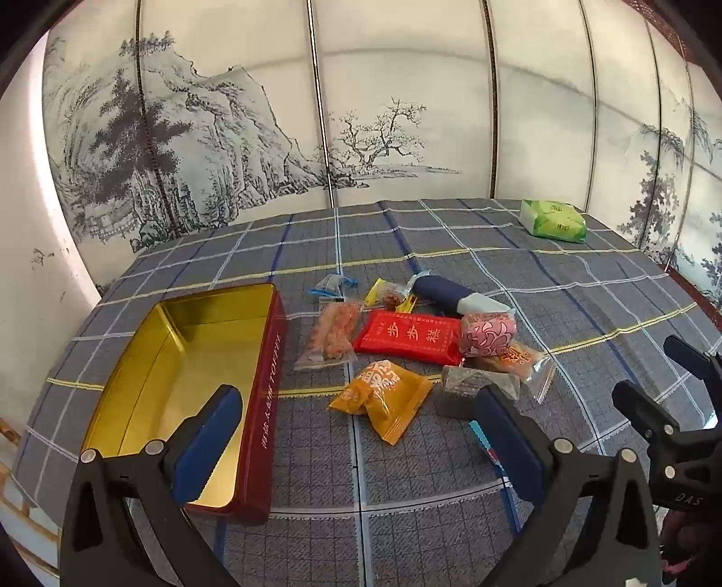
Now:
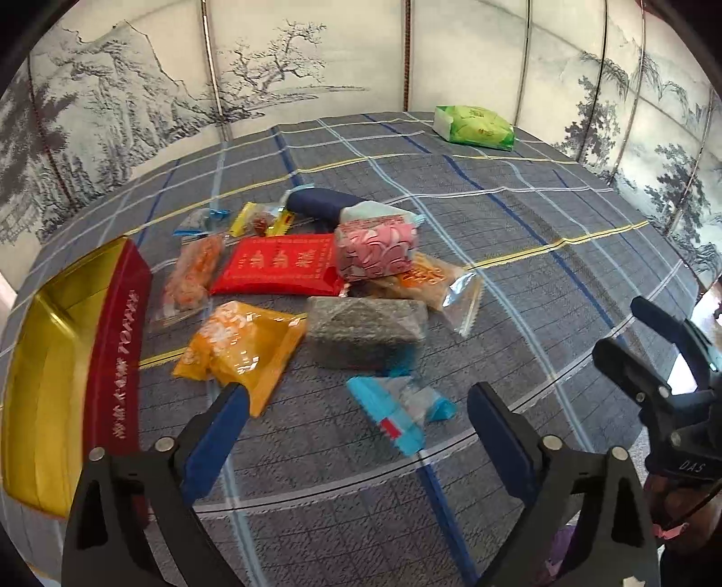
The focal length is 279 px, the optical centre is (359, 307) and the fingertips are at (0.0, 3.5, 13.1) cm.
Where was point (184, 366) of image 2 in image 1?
[342, 401]
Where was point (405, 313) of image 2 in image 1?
[507, 382]
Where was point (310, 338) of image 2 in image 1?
[444, 393]
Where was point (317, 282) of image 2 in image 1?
[442, 354]
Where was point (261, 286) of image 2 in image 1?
[397, 351]
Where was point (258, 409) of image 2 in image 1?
[395, 440]
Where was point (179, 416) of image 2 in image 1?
[319, 439]
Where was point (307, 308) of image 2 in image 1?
[440, 372]
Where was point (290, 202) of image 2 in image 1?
[416, 285]
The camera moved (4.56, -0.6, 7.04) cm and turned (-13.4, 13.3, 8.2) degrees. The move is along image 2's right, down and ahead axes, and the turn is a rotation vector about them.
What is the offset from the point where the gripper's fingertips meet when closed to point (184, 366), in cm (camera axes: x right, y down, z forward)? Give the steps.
In image 1: (342, 401)
Lens distortion: too large to triangulate
Estimated depth ≈ 13.2 cm
Right of the camera ≈ -9.8 cm
Down from the camera ≈ 3.3 cm
Offset = (right, down, depth) - fingertips = (-9.8, 3.3, 13.2) - (0.0, 3.5, 13.1) = (-9.8, -0.2, 0.1) cm
Is that point where the fingertips would close? no
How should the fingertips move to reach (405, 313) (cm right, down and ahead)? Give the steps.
In image 1: (507, 382)
Lens distortion: too large to triangulate
Estimated depth ≈ 13.9 cm
Right of the camera = (x - centre x) × depth / focal length = (405 - 359) × 13.9 / 279 = 2.3 cm
Down from the camera = (y - centre y) × depth / focal length = (313 - 307) × 13.9 / 279 = 0.3 cm
Offset = (right, down, depth) - fingertips = (2.3, 0.3, 13.9) - (0.0, 3.5, 13.1) = (2.3, -3.2, 0.8) cm
Is that point where the fingertips would close? no
